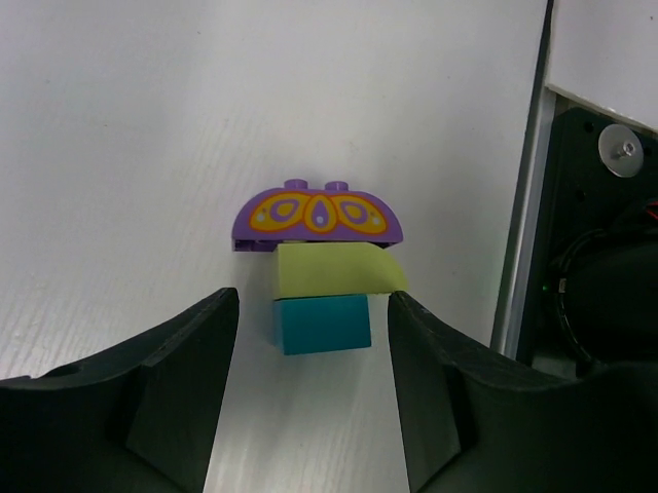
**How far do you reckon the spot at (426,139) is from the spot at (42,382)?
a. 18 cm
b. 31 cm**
a. 18 cm

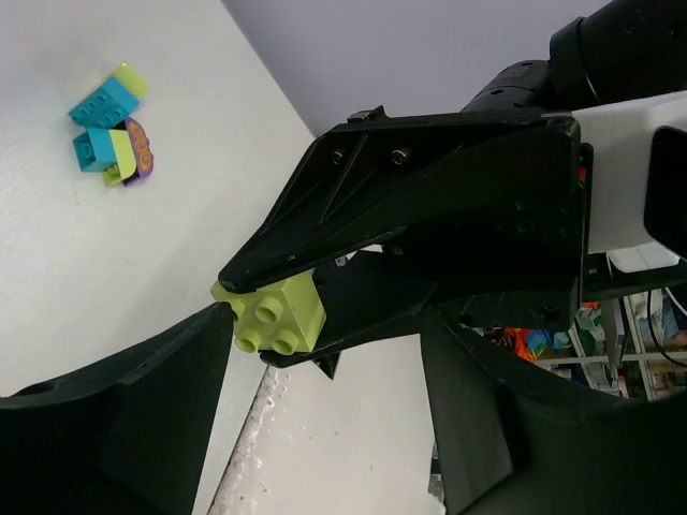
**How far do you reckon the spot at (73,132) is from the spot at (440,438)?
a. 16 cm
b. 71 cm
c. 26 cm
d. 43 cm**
d. 43 cm

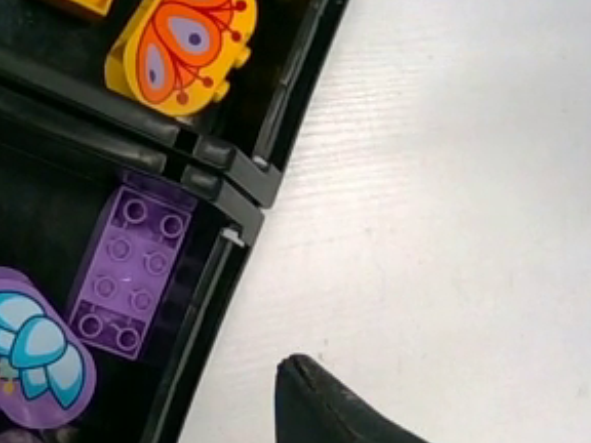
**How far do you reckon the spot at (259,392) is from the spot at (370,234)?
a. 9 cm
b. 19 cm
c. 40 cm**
a. 9 cm

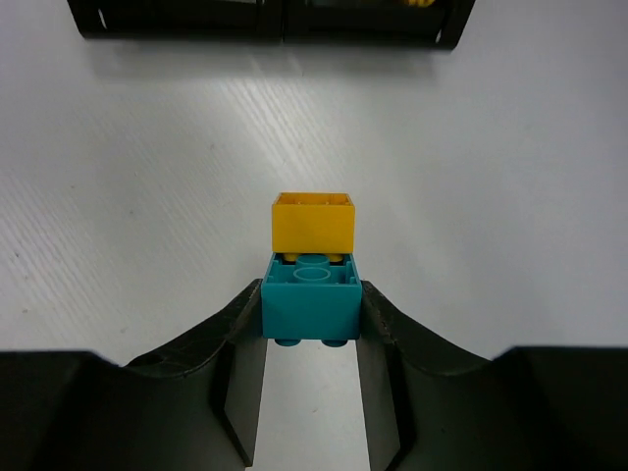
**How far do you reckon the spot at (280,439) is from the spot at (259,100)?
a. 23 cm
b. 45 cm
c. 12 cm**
a. 23 cm

